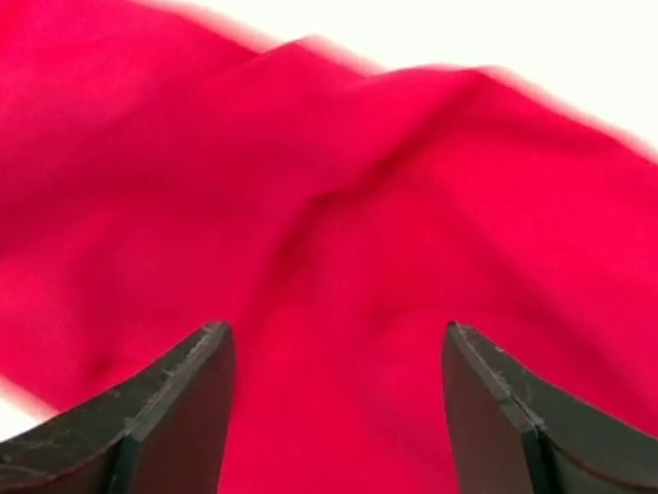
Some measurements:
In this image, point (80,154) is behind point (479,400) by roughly 24 cm.
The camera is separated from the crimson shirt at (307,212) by 32 cm.
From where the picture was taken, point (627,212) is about 30 cm away.
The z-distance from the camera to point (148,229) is 33 cm.
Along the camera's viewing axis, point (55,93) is 36 cm out.
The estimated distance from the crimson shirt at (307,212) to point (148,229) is 8 cm.
